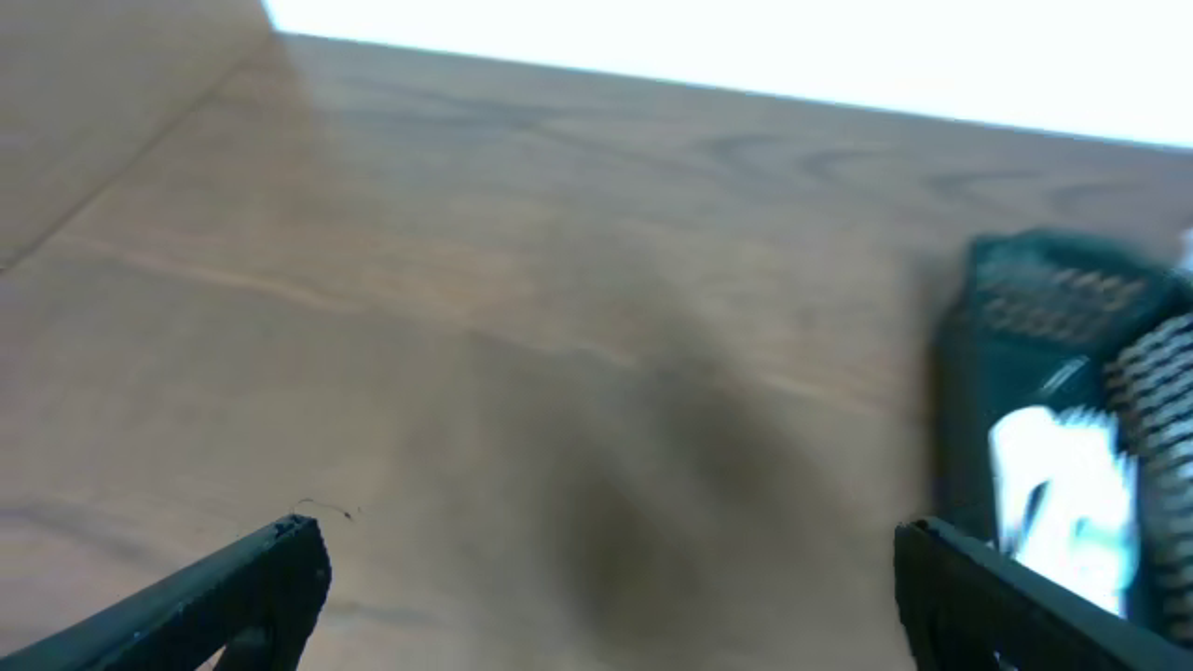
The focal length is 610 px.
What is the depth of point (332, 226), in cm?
49.8
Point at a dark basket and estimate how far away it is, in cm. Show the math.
Position in the image: (1067, 295)
Endpoints: (936, 445), (1111, 242)
Apparent span = √((1111 − 936)² + (445 − 242)²) = 268 px
Physical span ≈ 15.5 cm
Depth = focal length × physical span / apparent span = 610 × 15.5 / 268 = 35.3 cm
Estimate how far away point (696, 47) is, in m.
0.57
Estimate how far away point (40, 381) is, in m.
0.41
